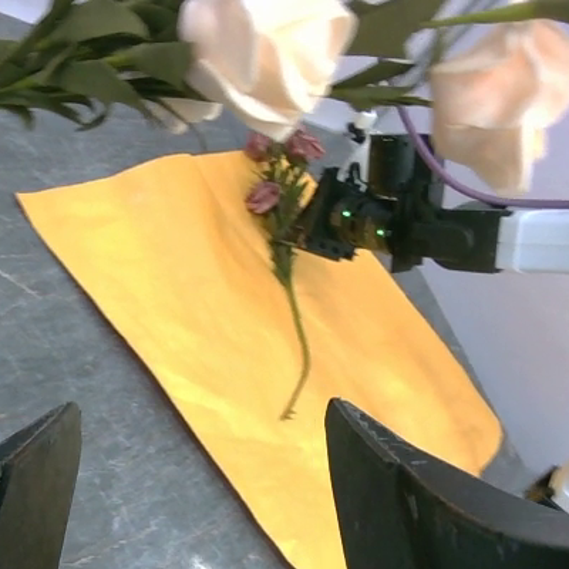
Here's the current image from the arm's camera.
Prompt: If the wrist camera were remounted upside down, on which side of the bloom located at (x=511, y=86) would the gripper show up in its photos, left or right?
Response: Right

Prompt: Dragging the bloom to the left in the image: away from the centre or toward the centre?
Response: Toward the centre

